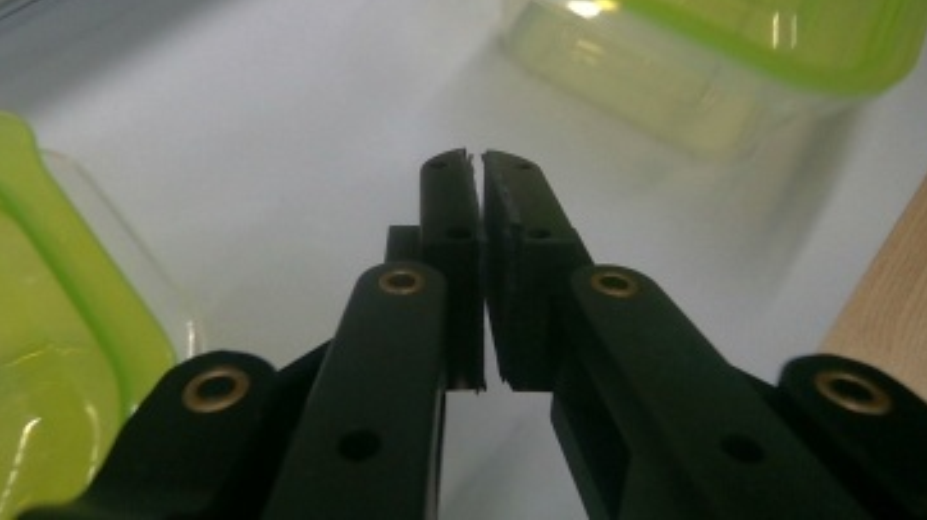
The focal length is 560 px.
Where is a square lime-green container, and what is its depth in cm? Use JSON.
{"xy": [725, 19], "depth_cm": 20.1}
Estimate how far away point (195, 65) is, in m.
0.180
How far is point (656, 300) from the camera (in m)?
0.073
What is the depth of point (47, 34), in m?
0.182
